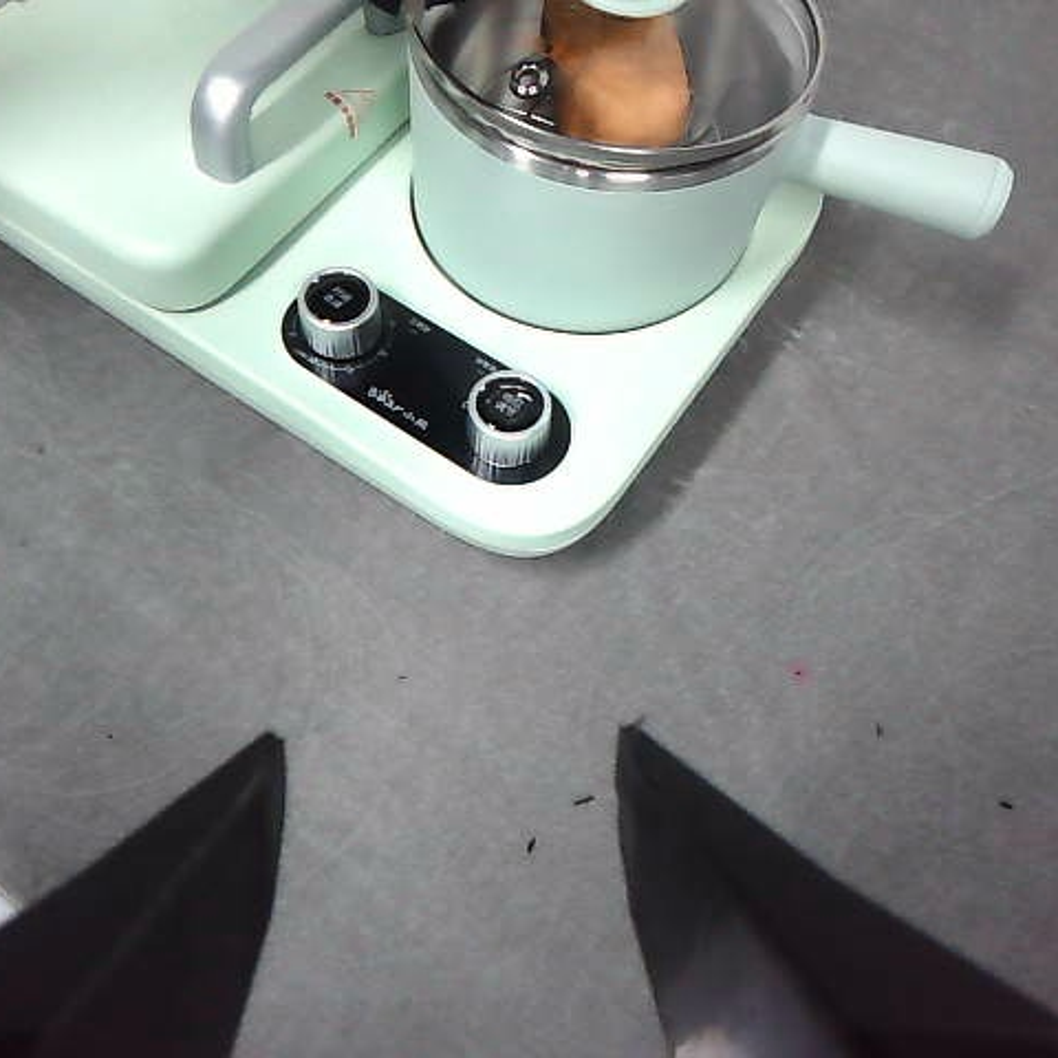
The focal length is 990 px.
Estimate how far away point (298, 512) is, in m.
0.45
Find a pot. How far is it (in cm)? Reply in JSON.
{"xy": [569, 232], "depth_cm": 36.9}
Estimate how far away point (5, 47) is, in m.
0.45
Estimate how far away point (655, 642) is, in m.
0.42
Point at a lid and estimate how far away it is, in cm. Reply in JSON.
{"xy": [602, 82], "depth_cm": 37.1}
